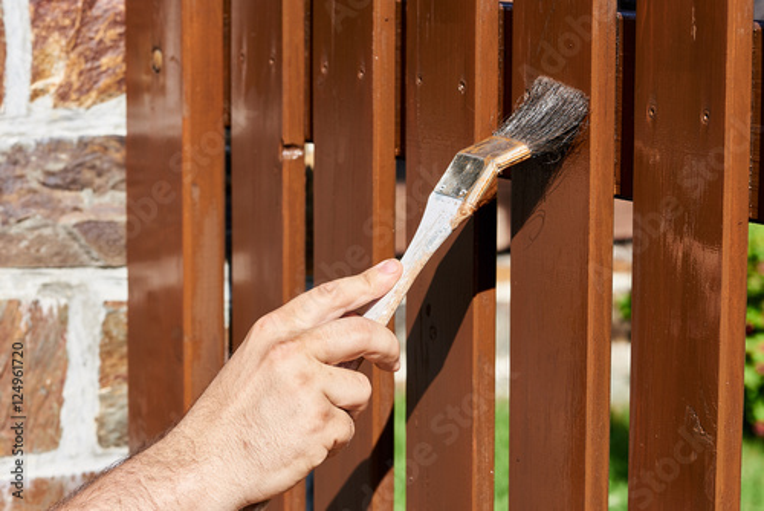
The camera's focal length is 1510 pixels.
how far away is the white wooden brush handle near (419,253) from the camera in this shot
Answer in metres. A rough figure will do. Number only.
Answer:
0.94
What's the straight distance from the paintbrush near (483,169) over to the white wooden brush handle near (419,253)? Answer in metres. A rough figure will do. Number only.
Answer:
0.07
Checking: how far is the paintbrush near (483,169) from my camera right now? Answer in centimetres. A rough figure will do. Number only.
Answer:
92
